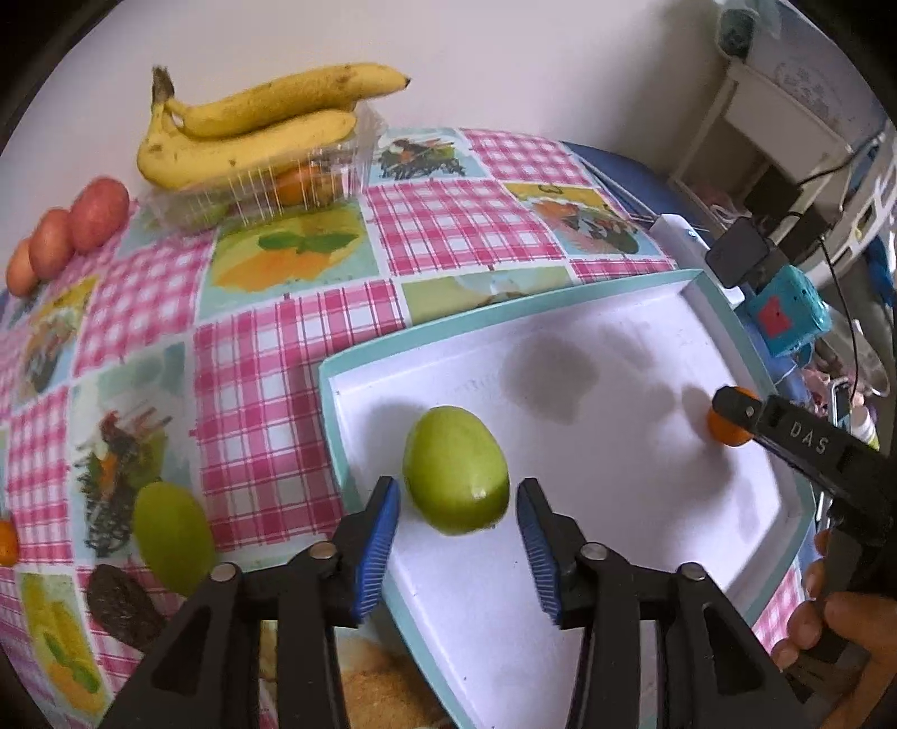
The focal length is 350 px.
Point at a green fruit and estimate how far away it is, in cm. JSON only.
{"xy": [456, 469], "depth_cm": 10.4}
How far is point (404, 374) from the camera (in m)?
0.17
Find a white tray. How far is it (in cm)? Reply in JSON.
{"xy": [616, 504], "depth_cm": 15.7}
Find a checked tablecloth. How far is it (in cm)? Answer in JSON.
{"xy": [269, 359], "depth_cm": 15.9}
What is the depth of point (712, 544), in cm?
15.5
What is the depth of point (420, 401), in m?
0.16
